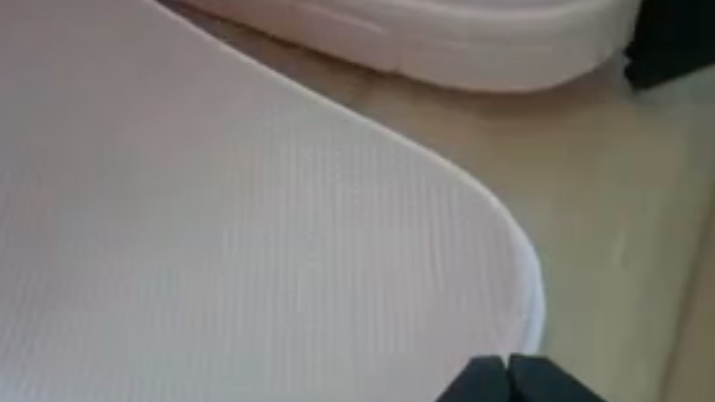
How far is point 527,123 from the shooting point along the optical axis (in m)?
0.179

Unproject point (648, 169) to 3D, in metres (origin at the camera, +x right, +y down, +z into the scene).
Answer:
(0.061, -0.006, 0.170)

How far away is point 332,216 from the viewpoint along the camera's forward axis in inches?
5.74

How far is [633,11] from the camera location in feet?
0.571

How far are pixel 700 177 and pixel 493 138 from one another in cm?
4.4

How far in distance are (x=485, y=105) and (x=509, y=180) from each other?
0.021 metres

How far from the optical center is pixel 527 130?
6.97 inches

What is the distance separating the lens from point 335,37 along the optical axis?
0.585 feet

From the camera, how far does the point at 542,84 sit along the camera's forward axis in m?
0.173

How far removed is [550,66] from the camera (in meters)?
0.170

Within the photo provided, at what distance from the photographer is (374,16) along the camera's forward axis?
0.170 meters

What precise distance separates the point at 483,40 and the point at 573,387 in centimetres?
9.1

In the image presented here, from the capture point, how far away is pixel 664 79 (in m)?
0.176

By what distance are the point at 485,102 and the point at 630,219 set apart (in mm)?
41

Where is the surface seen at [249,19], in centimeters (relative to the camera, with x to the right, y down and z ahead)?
(-2.2, -3.9, 18.5)

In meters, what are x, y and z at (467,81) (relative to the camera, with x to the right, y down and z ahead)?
(0.023, -0.024, 0.172)
